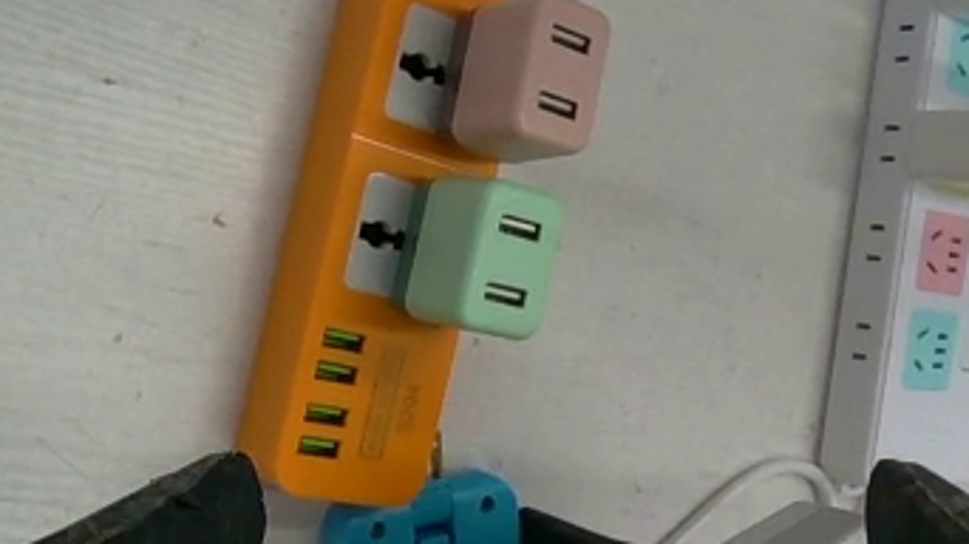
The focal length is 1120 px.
Operator: Suppose the orange power strip at [352, 375] gets carried past the white power strip at [925, 247] to its far side. Would it go left or right across the image?
Robot: right
Operator: Suppose the orange power strip at [352, 375] and the white power strip at [925, 247] traded spots. Would the orange power strip at [352, 375] then be nearer the camera than the white power strip at [925, 247]?
Robot: no
Operator: If the orange power strip at [352, 375] were pushed straight away from the white power strip at [925, 247], which way would it move from the camera's view, left or right?
Robot: left
Operator: Of the statements the orange power strip at [352, 375] is nearer or the white power strip at [925, 247] is nearer, regarding closeness to the lens, which one is an error?
Robot: the white power strip is nearer
